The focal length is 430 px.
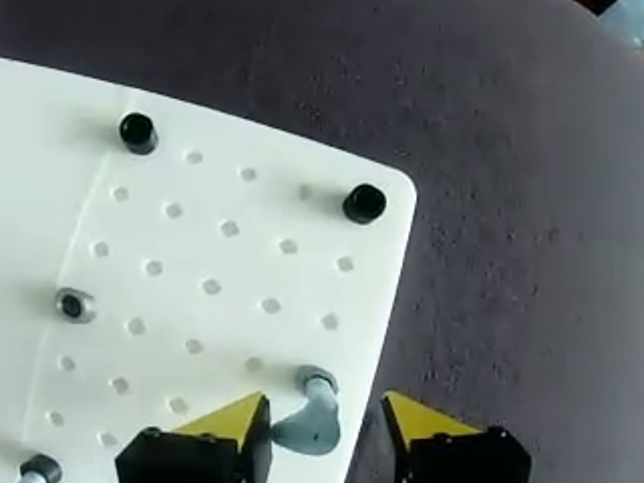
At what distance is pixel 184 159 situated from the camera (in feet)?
0.460

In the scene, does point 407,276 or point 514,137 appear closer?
point 407,276

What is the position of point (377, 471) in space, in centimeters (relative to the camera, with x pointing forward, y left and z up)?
(13.9, -2.0, -8.4)

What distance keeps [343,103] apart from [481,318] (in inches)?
4.02

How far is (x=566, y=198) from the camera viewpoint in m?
0.180

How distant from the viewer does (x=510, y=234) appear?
169 mm

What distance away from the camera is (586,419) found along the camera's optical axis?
0.161m

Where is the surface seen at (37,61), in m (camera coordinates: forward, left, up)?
(0.141, 0.123, 0.078)

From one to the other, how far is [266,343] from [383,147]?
0.284 ft

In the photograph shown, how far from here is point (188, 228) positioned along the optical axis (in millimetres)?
136

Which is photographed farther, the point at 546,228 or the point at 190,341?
the point at 546,228

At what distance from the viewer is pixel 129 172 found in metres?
0.135

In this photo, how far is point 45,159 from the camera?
12.9cm

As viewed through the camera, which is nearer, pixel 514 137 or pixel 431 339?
pixel 431 339

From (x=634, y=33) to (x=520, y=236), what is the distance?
5.055 ft

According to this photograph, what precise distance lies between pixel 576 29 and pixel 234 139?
0.748 feet

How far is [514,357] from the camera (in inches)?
6.24

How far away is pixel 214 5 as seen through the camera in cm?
16.2

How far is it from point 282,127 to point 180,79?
0.046 meters

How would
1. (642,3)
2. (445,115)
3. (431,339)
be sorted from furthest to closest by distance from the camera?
(642,3) > (445,115) > (431,339)

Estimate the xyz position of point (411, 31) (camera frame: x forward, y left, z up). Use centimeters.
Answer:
(18.0, -4.1, 9.9)

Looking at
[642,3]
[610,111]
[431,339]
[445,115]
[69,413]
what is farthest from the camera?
[642,3]

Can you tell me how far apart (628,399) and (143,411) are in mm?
224
